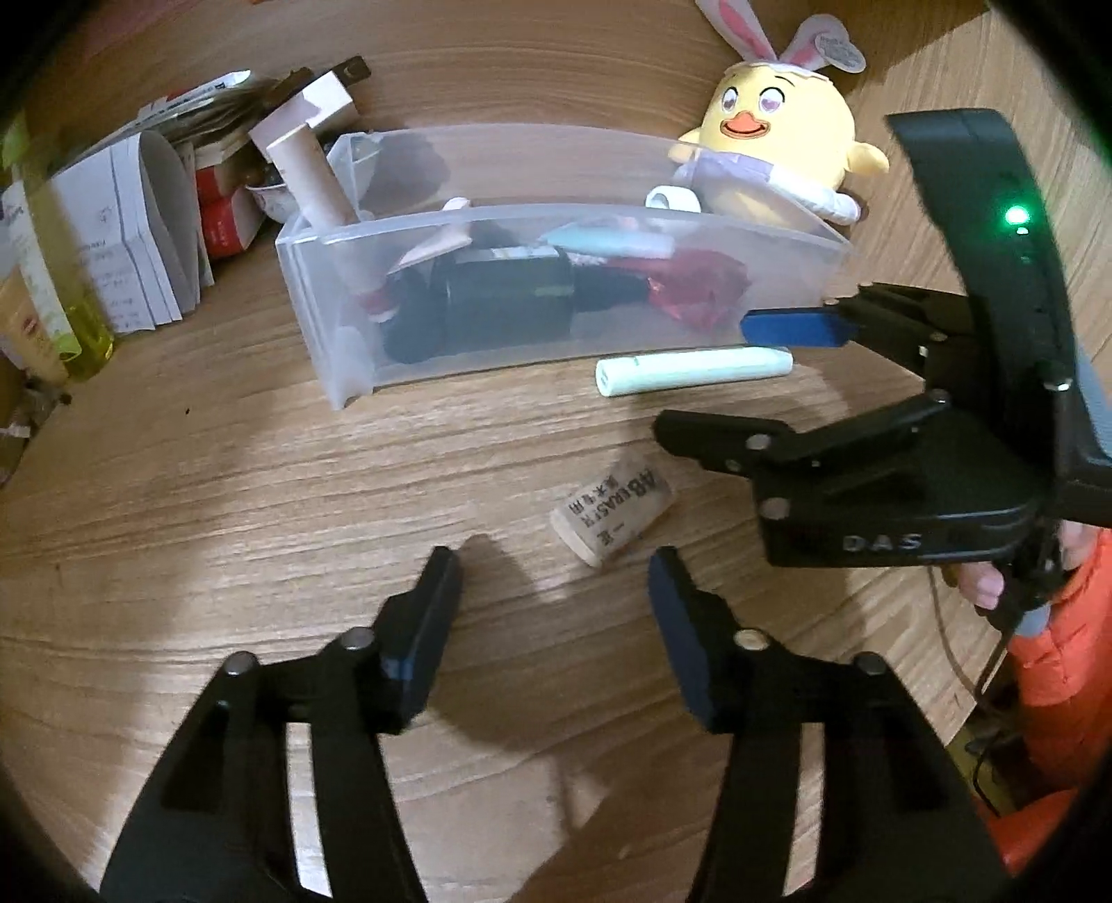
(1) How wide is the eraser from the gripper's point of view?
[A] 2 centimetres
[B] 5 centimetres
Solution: [A] 2 centimetres
